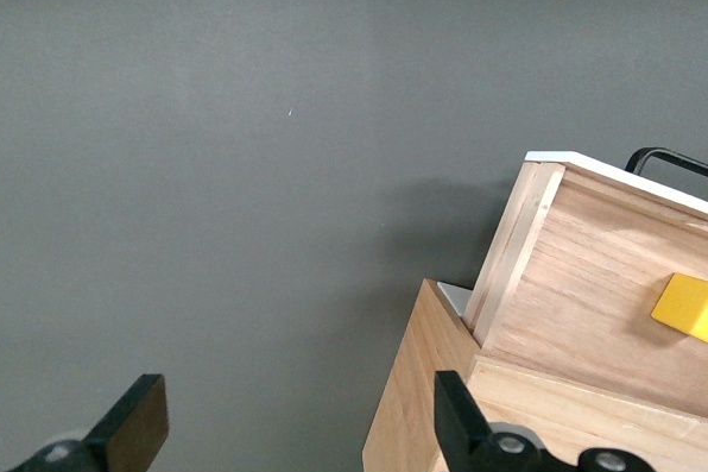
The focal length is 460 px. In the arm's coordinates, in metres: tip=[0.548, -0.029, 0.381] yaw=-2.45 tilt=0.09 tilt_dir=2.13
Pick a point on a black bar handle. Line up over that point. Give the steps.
Black bar handle: pixel (643, 155)
Where the gripper would land: (326, 221)
Gap right in the picture: about 0.275 m
Gap up in the picture: about 0.076 m
Picture right, in the arm's axes = (cos(yaw), sin(yaw)) = (cos(-2.45), sin(-2.45)) = (-0.770, -0.638)
Picture up, in the arm's axes = (-sin(yaw), cos(yaw)) = (0.638, -0.770)
Move = gap right * picture right + gap up * picture up = 0.275 * (-0.770, -0.638) + 0.076 * (0.638, -0.770) = (-0.163, -0.234) m
New position = tip + move = (0.548, -0.029) + (-0.163, -0.234) = (0.385, -0.263) m
Distance to move = sqrt((-0.163)^2 + (-0.234)^2) = 0.285 m
Lined up before the move (within 0.02 m)? 0.285 >= 0.02, so no
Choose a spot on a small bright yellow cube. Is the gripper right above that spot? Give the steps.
Small bright yellow cube: pixel (680, 309)
Where the gripper would land: (326, 221)
Gap right in the picture: about 0.330 m
Gap up in the picture: about -0.067 m
Picture right, in the arm's axes = (cos(yaw), sin(yaw)) = (cos(-2.45), sin(-2.45)) = (-0.770, -0.638)
Picture up, in the arm's axes = (-sin(yaw), cos(yaw)) = (0.638, -0.770)
Move = gap right * picture right + gap up * picture up = 0.330 * (-0.770, -0.638) + (-0.067) * (0.638, -0.770) = (-0.297, -0.159) m
New position = tip + move = (0.548, -0.029) + (-0.297, -0.159) = (0.251, -0.188) m
Distance to move = sqrt((-0.297)^2 + (-0.159)^2) = 0.337 m
Lined up (within 0.02 m)? 0.337 >= 0.02, so no
